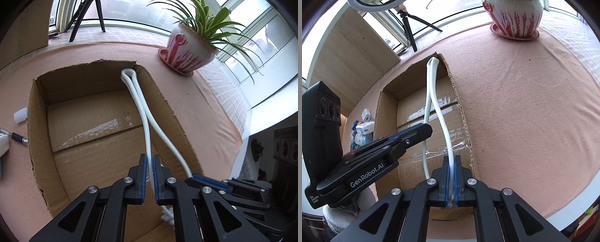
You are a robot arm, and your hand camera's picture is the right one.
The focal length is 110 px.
Seen from the camera, point (470, 45) lies at a depth of 10 inches.
Between the pink cloth-covered table @ (525, 111) and the box @ (385, 119), the one more in the foreground is the pink cloth-covered table.
The depth at point (362, 141) is 11 inches.
For point (423, 206) versus point (365, 151), closer to the camera is point (423, 206).
From the viewpoint of this photo, point (531, 61) is 7 inches away.
A straight line from the pink cloth-covered table @ (525, 111) to the box @ (385, 119) would be 10 inches long.
Measured from the camera, point (469, 52) is 9 inches away.
